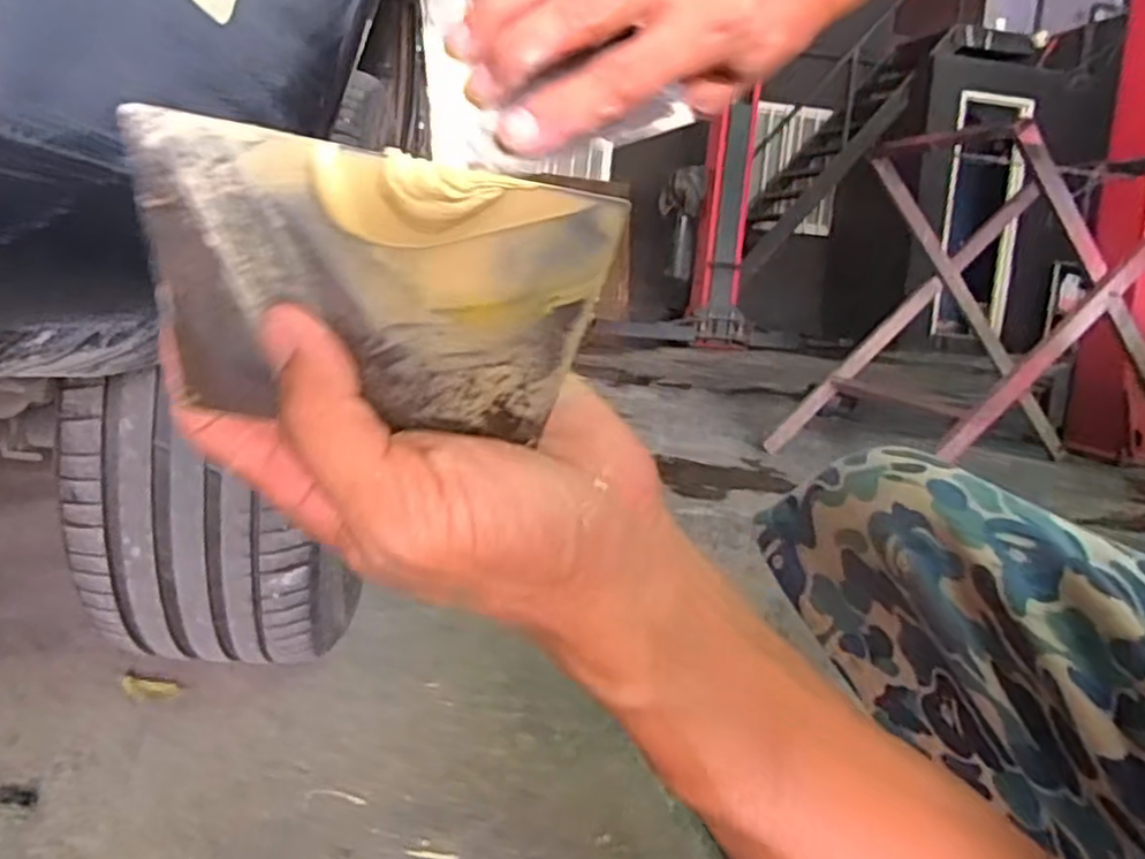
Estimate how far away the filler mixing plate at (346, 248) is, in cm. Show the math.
Opposite edges: (117, 126), (627, 221)
True size ~ 13.4 cm
Size in pixels = sqrt((627 - 117)**2 + (221 - 126)**2) = 519 px
Focal length ~ 770 px
Depth = focal length * true size / size in pixels = 770 * 13.4 / 519 = 19.9 cm
